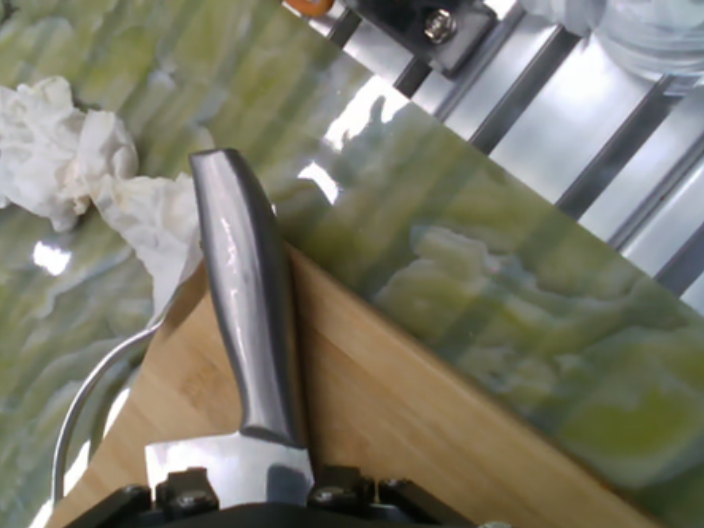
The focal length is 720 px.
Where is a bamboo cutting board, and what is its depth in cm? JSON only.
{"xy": [406, 422], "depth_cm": 25.4}
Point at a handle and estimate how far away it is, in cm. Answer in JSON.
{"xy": [243, 244], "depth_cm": 25.5}
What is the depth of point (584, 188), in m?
0.247
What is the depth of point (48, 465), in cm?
37.1
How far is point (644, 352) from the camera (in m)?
0.232
